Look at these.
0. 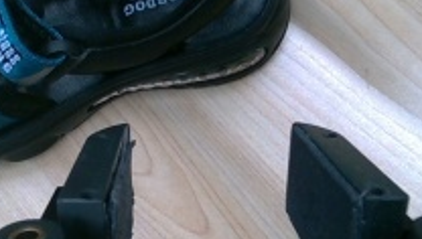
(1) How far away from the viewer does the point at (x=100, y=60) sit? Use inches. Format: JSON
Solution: {"result_in": 6}
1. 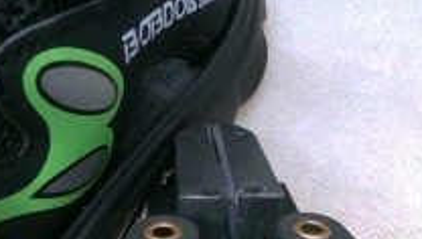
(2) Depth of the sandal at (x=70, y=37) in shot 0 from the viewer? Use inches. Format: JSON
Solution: {"result_in": 5}
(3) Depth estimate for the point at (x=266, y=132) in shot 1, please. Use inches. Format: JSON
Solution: {"result_in": 5}
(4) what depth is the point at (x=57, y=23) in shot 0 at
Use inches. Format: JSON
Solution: {"result_in": 7}
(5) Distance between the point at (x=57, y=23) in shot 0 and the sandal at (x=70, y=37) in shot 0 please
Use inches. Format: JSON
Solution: {"result_in": 2}
